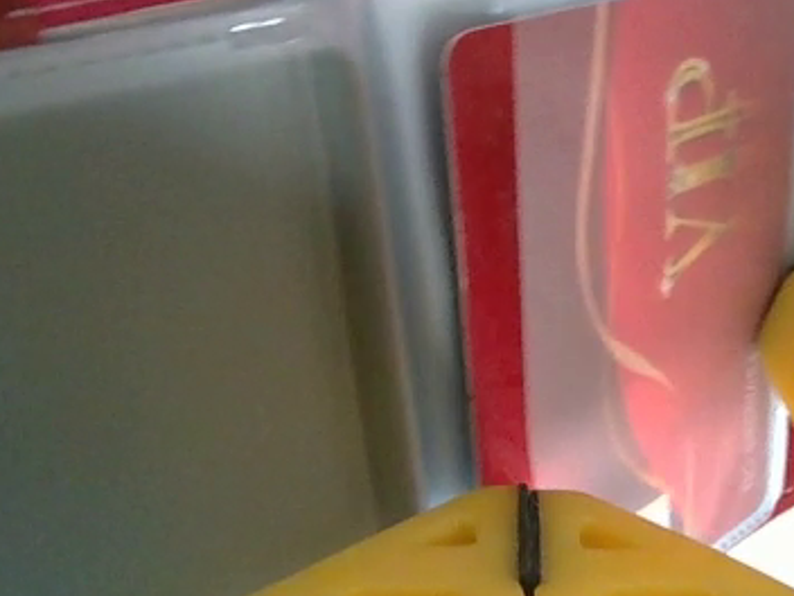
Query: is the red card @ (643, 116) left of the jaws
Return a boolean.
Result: false
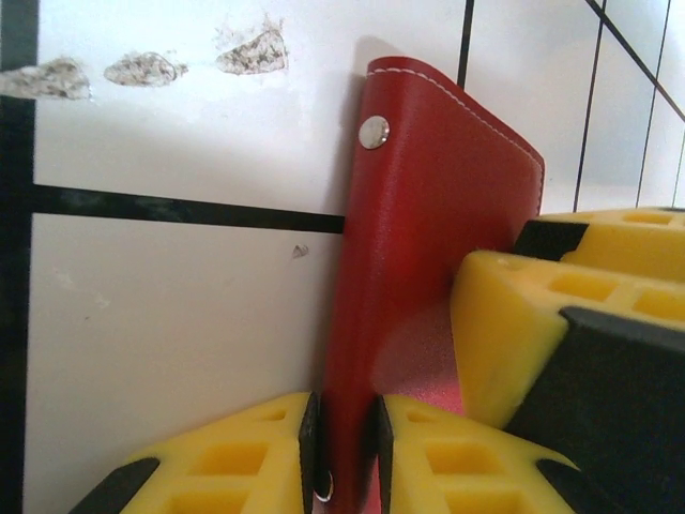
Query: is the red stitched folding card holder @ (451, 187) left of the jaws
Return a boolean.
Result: false
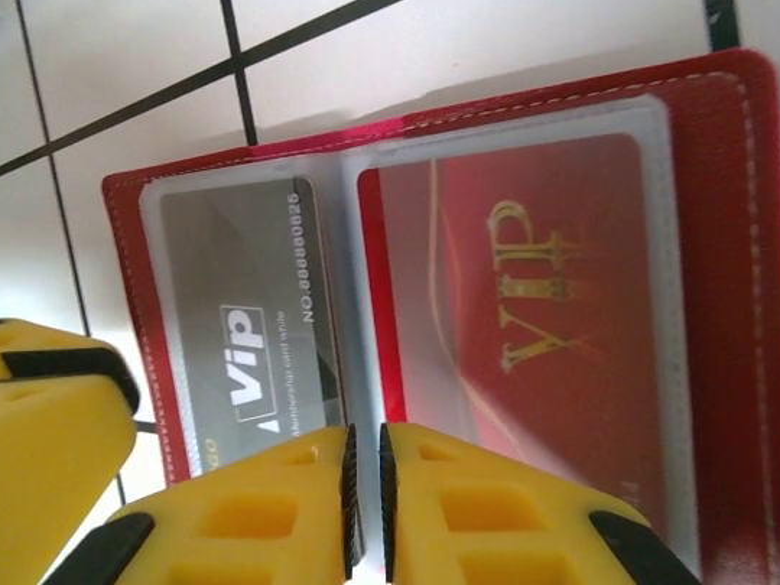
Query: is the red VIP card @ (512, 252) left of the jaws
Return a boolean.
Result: false
